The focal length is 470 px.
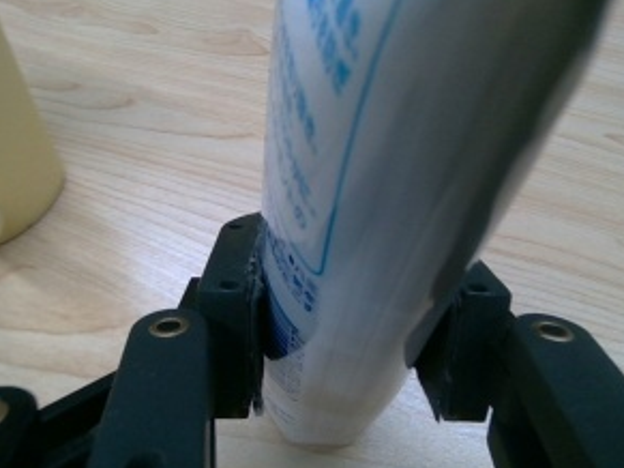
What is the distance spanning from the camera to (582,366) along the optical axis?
0.07 meters

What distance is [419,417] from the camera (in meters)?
0.15

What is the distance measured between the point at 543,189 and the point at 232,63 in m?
0.17

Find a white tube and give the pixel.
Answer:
[378,174]

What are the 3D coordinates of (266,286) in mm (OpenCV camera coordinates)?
(-8, 9, 80)

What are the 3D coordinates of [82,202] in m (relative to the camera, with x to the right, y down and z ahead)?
(-0.096, -0.013, 0.191)

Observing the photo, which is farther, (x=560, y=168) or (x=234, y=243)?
(x=560, y=168)

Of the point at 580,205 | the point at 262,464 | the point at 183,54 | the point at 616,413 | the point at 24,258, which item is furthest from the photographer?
the point at 183,54

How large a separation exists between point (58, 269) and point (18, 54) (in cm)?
15.1

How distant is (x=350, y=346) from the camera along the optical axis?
74mm

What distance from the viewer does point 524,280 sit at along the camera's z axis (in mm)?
177

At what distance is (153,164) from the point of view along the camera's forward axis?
0.20m

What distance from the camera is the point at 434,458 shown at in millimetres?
140

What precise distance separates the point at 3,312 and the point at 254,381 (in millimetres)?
131

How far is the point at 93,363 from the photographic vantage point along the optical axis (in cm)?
15.2

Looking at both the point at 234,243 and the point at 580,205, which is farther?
the point at 580,205

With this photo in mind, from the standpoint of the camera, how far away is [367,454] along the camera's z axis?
0.14 metres

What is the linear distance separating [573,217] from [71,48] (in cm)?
26.5
